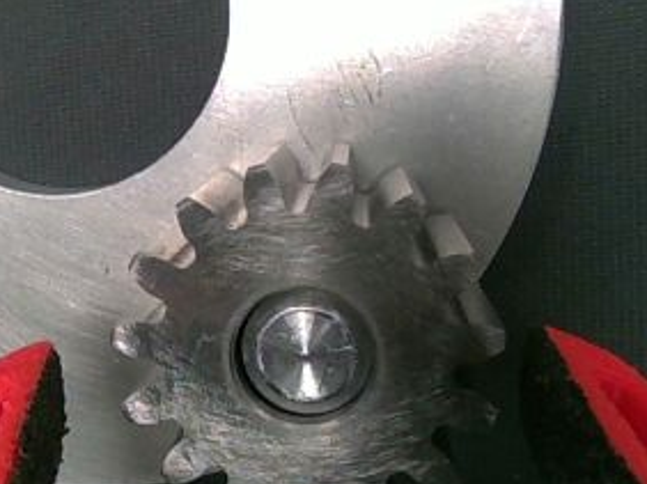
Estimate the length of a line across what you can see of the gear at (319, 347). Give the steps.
Physical span ≈ 3.6 cm
Edge pixels: (177, 424), (474, 264)
Apparent span = sqrt((474 - 177)^2 + (424 - 264)^2) = 337 px
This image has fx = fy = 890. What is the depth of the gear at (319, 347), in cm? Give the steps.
Distance from the camera = focal length * physical span / apparent span = 890 * 3.6 / 337 = 9.5 cm
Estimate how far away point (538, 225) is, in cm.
12.1
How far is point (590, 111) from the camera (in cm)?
11.8
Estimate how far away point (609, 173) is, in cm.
11.9
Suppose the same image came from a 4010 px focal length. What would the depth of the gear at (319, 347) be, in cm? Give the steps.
Distance from the camera = focal length * physical span / apparent span = 4010 * 3.6 / 337 = 42.8 cm
